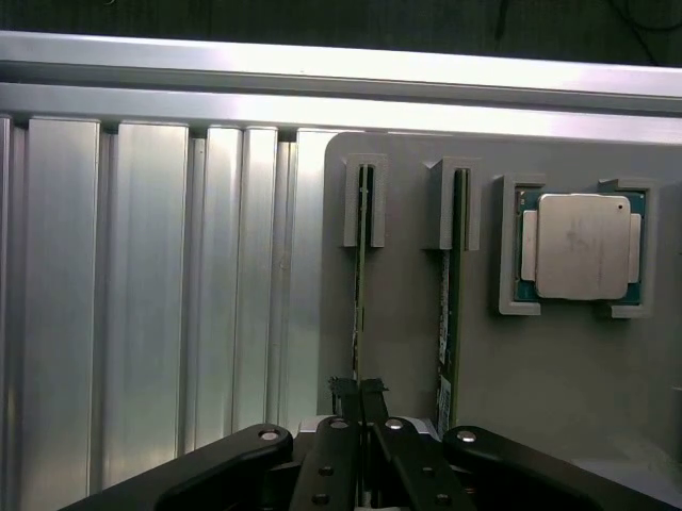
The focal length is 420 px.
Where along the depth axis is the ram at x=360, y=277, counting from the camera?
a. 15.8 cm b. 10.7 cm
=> a.
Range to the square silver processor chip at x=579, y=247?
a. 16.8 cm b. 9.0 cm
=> a.
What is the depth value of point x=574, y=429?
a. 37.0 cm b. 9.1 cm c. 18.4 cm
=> c.
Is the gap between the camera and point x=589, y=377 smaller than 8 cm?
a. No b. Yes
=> a.
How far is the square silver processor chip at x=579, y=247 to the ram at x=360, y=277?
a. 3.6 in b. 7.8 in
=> a.
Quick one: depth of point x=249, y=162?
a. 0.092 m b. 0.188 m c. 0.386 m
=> b.
